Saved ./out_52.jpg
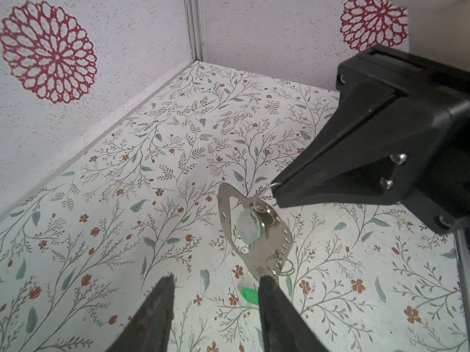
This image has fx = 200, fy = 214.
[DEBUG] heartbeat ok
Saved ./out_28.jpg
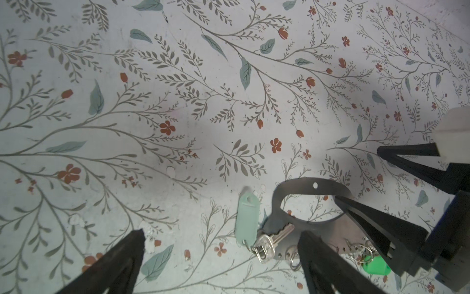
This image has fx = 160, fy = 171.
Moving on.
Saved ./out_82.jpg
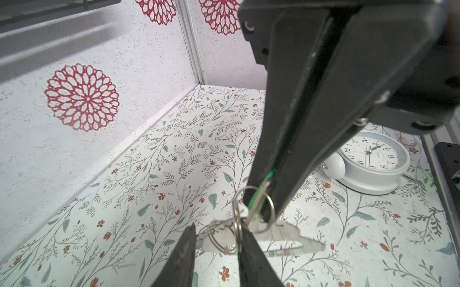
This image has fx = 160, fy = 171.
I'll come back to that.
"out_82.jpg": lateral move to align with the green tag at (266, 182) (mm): 21 right
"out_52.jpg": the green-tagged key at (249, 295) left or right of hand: right
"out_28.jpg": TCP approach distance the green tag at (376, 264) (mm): 58
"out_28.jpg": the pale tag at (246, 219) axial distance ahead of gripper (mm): 63
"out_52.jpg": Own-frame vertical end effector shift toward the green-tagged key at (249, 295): down
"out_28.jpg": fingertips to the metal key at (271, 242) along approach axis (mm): 55
